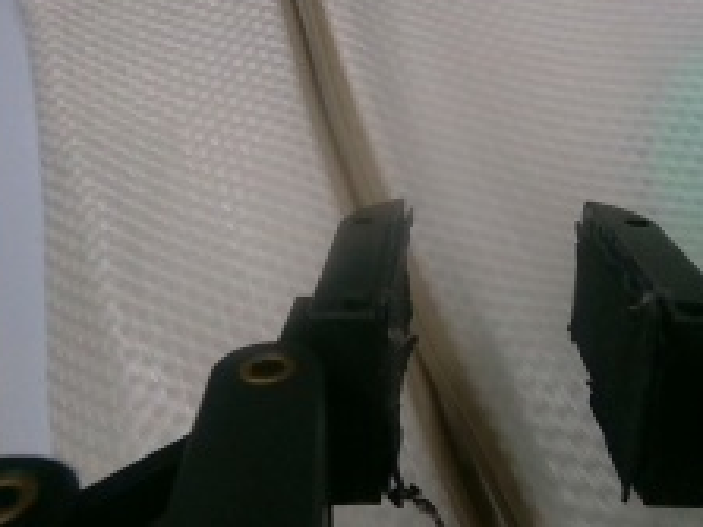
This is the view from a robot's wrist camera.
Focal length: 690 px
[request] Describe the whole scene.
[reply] Two black gripper jaws with ragged inner edges are held open above a pale, textured, woven-looking material. A long beige strip runs down the material from the top, passing behind the left jaw. There is a plain pale area along the left edge and a light green tint at the right.
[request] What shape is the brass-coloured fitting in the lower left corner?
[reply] It is round, like a ring with a hole in the middle.
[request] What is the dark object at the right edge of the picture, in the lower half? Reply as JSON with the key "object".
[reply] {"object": "gripper jaw"}
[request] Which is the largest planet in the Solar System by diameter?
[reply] Jupiter
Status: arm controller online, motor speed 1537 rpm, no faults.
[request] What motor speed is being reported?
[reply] The reported motor speed is 1537 rpm.
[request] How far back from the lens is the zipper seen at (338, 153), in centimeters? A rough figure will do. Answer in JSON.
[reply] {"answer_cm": 17}
